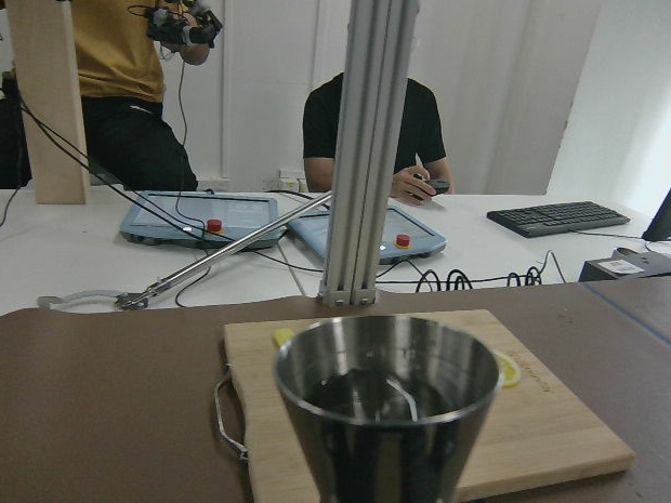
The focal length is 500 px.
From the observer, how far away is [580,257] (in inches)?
45.38

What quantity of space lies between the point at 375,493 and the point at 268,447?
31.5 cm

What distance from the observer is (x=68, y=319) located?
534mm

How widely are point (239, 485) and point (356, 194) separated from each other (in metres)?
0.316

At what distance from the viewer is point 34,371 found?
46.1 centimetres

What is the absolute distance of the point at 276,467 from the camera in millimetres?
375

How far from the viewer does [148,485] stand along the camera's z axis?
0.370 m

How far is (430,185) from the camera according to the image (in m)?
1.333

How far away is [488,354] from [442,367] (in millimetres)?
18

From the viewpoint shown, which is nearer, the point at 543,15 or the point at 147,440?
the point at 147,440

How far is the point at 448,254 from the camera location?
1.076 meters

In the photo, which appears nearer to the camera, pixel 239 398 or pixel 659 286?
pixel 239 398

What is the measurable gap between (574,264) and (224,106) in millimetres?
1761

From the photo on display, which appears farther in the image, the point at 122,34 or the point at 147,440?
the point at 122,34

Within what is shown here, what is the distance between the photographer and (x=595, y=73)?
216.2 cm

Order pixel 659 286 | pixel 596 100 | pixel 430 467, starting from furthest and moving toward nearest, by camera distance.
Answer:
pixel 596 100 > pixel 659 286 > pixel 430 467

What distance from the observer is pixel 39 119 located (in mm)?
986

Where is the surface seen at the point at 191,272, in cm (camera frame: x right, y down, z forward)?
(-23.4, 3.3, 81.9)

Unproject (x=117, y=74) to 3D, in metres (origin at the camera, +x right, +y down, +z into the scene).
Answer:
(-0.594, -0.484, 1.377)

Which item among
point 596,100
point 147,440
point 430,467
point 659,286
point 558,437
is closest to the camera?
point 430,467

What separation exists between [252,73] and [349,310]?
6.504 feet

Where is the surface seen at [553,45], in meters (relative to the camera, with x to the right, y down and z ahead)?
(0.975, -0.920, 2.238)

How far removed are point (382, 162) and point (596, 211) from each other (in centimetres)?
114.0
